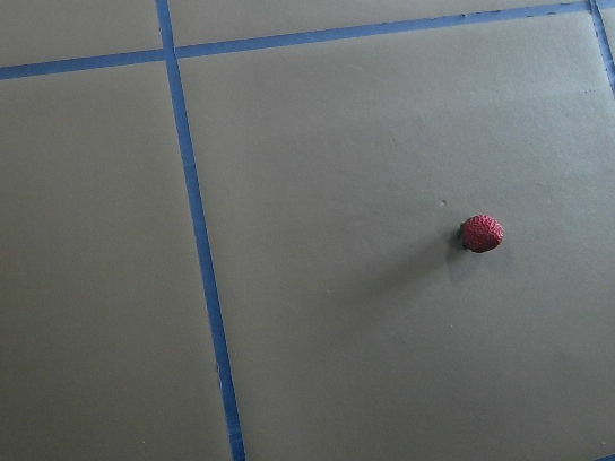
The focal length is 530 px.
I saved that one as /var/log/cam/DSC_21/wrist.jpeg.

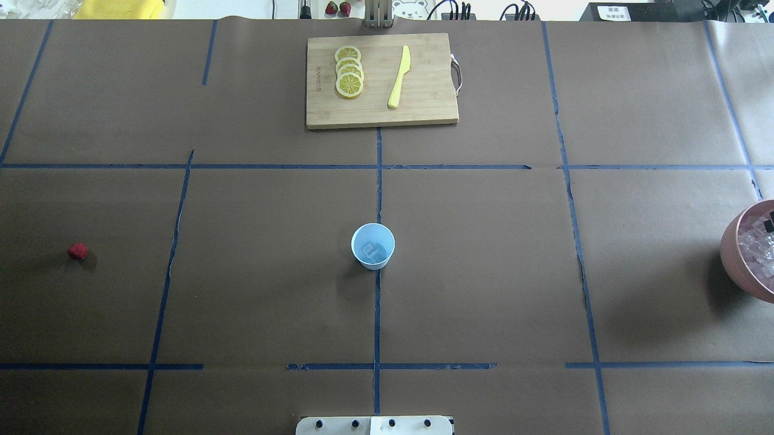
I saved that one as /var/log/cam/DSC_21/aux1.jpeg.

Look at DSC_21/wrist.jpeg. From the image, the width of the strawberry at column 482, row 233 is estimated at 0.03 metres.
